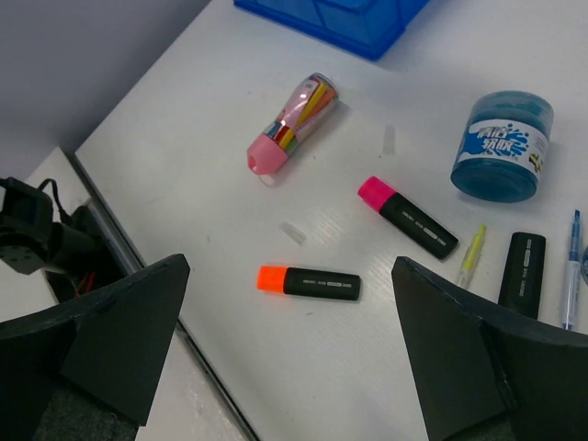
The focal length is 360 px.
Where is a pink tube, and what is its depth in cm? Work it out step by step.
Position in the image: (292, 123)
Endpoints: (251, 170), (330, 81)
Size in the image = √((330 - 251)² + (170 - 81)²) = 119 px
Physical size ≈ 13.5 cm
Distance from the camera = focal length × physical size / size in the image = 360 × 13.5 / 119 = 40.8 cm
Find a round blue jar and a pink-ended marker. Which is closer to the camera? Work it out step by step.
Round blue jar: at (503, 145), depth ≈ 26.9 cm
Pink-ended marker: at (406, 216), depth ≈ 33.0 cm
Comparison: 26.9 < 33.0
Closer to the camera: round blue jar
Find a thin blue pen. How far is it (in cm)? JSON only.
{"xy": [571, 271], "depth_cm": 26.7}
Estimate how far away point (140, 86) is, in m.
0.65
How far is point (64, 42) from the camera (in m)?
0.60
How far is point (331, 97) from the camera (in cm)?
40.8
